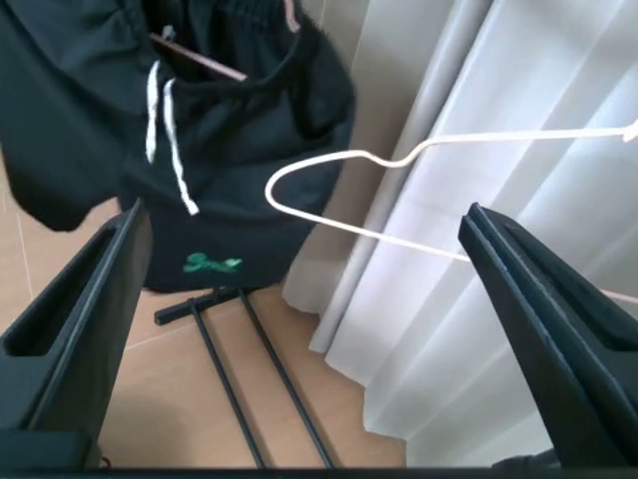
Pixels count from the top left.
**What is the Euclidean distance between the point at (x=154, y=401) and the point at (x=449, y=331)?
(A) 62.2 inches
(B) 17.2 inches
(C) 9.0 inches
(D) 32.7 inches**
D

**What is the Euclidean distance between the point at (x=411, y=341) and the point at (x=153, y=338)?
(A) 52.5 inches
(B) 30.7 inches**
B

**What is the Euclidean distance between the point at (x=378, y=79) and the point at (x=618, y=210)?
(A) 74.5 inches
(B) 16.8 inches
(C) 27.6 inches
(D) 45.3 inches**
B

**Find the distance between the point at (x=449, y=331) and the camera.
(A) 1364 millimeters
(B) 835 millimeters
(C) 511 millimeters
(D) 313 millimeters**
B

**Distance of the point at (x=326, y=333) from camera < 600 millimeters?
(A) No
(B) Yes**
A

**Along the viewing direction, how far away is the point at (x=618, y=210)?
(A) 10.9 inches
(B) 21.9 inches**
B

